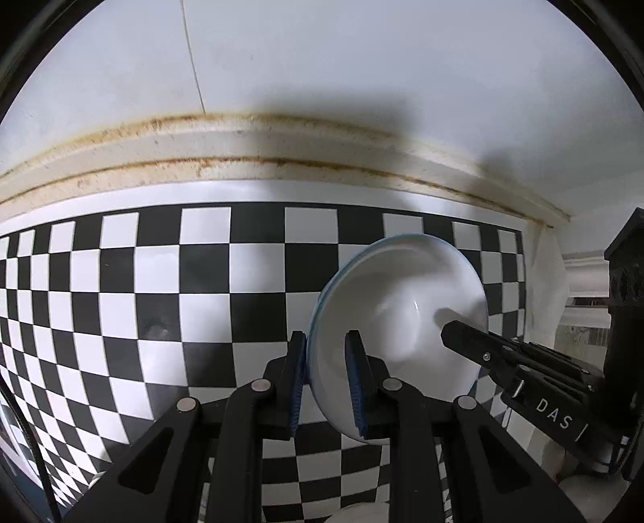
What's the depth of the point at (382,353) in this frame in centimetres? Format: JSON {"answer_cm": 17.2}
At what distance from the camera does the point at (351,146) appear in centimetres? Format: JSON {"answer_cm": 17.9}
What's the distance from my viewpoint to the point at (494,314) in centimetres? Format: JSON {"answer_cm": 24.8}
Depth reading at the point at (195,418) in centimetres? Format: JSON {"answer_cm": 5.8}
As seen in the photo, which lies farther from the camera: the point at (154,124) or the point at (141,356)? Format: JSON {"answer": "point at (141,356)"}
